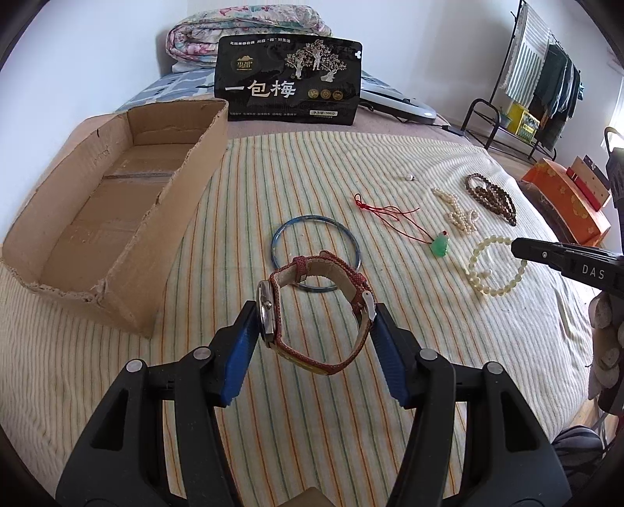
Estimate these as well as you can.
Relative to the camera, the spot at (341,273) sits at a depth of 5in.
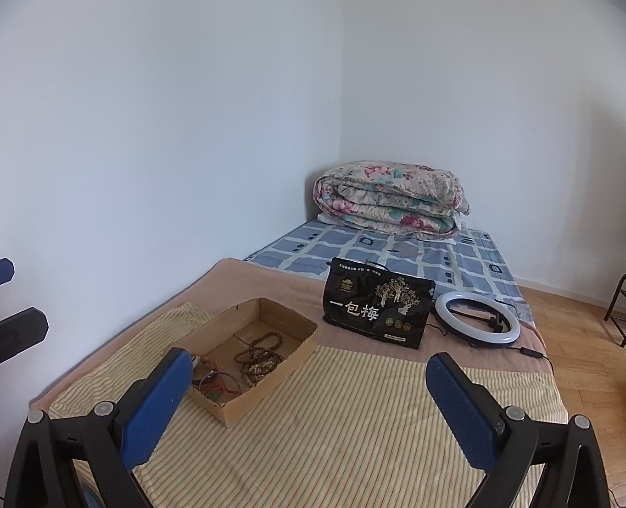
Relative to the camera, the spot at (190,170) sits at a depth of 27in.
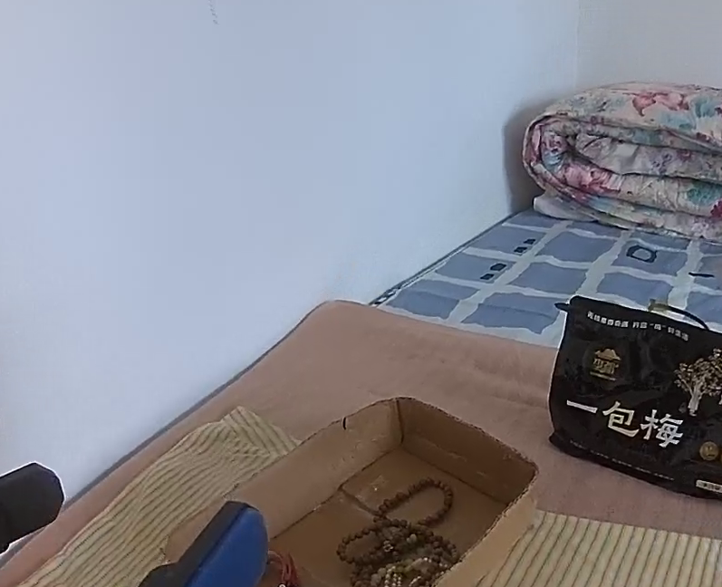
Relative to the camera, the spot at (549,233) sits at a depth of 45in.
